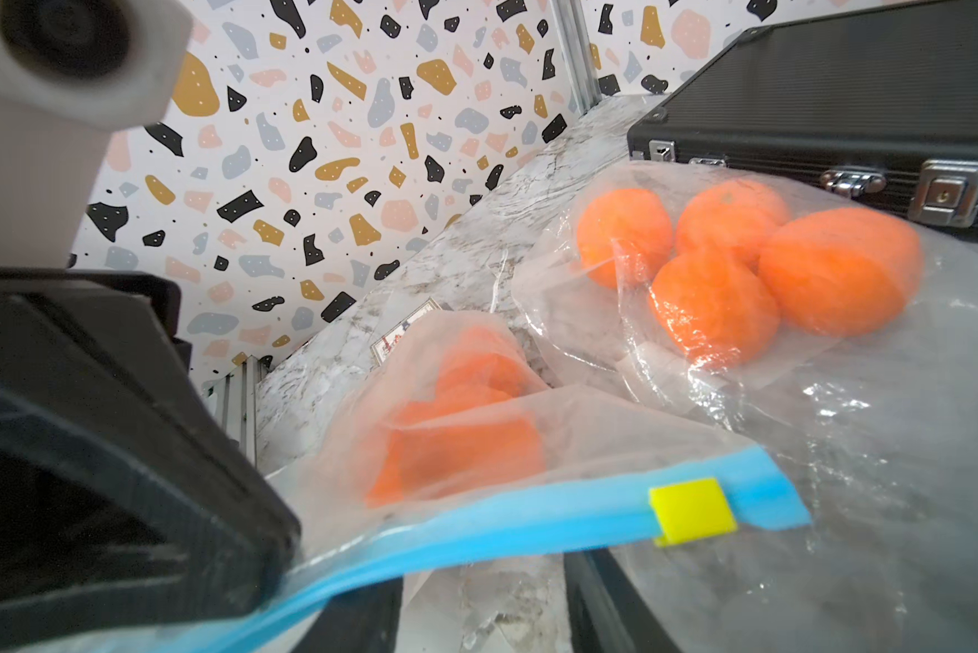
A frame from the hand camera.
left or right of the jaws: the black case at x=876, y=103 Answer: Confirmed: right.
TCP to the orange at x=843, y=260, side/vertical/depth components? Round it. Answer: The fingertips need to go 19 cm to the right, 3 cm up and 13 cm forward.
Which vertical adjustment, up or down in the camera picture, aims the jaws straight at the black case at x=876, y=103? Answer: Move up in the image.
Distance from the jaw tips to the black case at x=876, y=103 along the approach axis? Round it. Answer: That'd be 23 cm.
